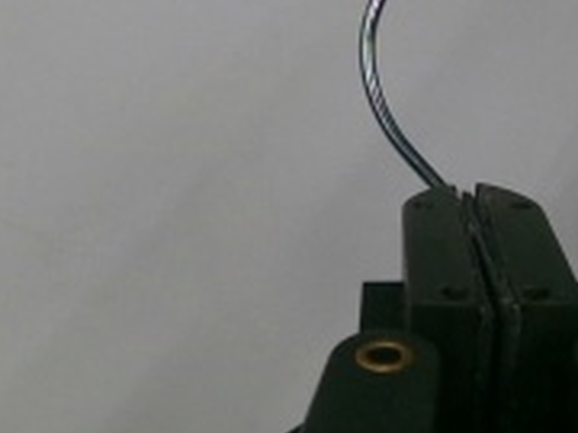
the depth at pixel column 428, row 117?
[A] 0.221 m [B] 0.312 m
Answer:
[A] 0.221 m
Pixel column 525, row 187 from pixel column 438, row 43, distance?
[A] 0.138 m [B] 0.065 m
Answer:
[B] 0.065 m
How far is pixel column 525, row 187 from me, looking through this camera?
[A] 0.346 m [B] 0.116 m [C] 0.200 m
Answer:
[C] 0.200 m
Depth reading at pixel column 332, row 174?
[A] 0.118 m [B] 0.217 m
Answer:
[B] 0.217 m
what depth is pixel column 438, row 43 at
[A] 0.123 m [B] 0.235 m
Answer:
[B] 0.235 m
